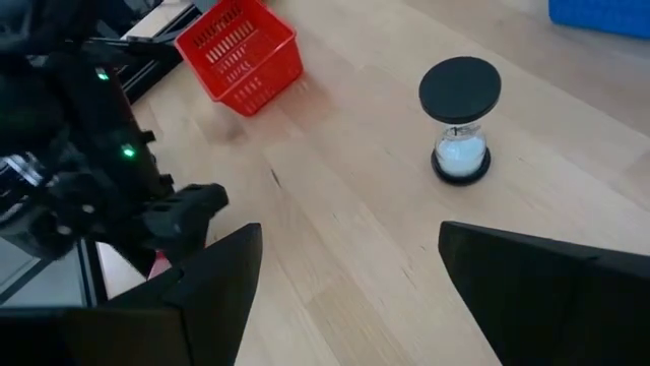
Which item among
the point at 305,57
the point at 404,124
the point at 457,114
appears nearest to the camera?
the point at 457,114

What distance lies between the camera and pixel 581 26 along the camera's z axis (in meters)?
0.285

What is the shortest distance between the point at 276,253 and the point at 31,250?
0.176m

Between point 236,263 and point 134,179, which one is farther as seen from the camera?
point 134,179

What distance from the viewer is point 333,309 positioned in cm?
26.8

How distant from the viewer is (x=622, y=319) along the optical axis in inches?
1.93

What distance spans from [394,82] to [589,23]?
0.551 ft

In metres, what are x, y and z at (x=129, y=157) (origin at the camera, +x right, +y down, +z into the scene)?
(-0.153, -0.020, 0.259)

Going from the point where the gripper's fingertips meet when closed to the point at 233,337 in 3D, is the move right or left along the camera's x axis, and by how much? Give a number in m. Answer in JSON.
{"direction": "left", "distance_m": 0.033}

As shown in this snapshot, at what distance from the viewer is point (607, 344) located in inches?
2.03

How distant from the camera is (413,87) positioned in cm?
32.7

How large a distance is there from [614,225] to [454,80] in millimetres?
152

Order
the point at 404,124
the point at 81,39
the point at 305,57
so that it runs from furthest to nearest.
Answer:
the point at 305,57, the point at 404,124, the point at 81,39

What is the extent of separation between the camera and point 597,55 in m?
0.273

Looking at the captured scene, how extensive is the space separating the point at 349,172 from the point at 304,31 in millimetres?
218

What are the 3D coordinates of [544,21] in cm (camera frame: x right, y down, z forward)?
(20.5, -14.8, 30.3)

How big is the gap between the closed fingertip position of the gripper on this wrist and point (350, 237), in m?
0.182

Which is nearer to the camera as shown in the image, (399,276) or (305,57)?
(399,276)

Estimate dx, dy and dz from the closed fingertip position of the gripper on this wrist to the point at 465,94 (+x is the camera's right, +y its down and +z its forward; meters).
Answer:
(0.073, -0.070, 0.085)

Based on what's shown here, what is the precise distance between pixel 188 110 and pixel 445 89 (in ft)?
1.163

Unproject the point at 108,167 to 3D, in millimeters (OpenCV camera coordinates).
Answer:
(-164, -11, 249)

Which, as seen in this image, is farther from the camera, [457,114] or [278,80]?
[278,80]

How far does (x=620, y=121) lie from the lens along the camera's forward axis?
0.247 metres

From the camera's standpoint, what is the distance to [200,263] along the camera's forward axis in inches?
2.98

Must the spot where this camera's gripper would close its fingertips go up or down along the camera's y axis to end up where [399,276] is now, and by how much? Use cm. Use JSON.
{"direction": "down", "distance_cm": 5.6}

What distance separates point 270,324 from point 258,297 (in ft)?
0.088

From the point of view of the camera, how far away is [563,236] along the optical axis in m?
0.231
